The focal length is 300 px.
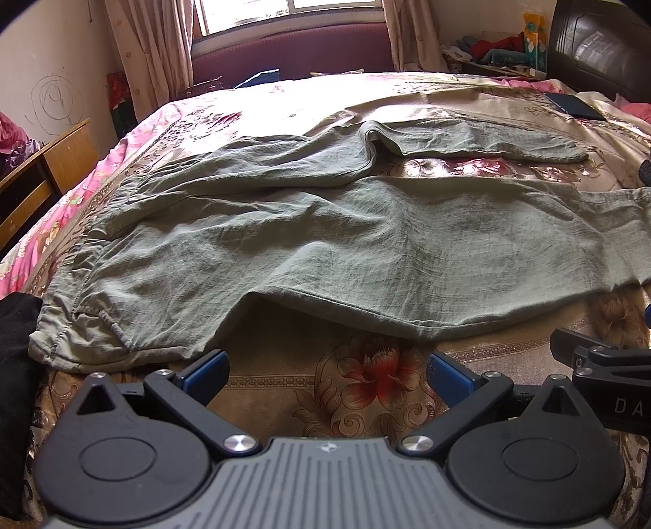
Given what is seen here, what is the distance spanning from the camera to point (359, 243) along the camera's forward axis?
238 mm

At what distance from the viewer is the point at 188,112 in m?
0.863

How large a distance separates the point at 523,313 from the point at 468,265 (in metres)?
0.061

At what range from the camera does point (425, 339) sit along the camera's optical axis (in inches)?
6.62

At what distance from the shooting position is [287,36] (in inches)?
60.07

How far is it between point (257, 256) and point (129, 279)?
115 millimetres

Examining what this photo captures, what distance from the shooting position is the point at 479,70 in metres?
1.249

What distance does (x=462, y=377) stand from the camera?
0.334 ft

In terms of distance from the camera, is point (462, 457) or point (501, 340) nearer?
point (462, 457)

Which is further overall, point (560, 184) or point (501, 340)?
point (560, 184)

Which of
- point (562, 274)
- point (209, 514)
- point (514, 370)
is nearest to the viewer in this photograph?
point (209, 514)

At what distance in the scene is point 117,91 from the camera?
1499mm

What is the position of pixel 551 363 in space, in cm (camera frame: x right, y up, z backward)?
(13.9, -5.0, -14.5)

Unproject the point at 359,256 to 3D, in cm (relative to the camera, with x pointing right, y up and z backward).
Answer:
(2.4, 1.9, -22.7)

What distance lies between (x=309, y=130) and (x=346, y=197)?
9.94 inches

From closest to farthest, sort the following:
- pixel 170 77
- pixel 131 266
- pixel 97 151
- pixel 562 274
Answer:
pixel 562 274, pixel 131 266, pixel 97 151, pixel 170 77

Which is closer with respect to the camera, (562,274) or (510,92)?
(562,274)

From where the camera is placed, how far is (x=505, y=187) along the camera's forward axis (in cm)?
25.4

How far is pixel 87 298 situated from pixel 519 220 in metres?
0.393

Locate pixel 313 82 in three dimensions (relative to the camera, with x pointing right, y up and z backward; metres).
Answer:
(-0.047, 0.670, -0.859)

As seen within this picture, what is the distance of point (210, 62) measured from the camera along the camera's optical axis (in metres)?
1.572

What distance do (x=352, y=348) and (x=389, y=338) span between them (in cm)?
2.4

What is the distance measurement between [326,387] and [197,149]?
1.576 ft
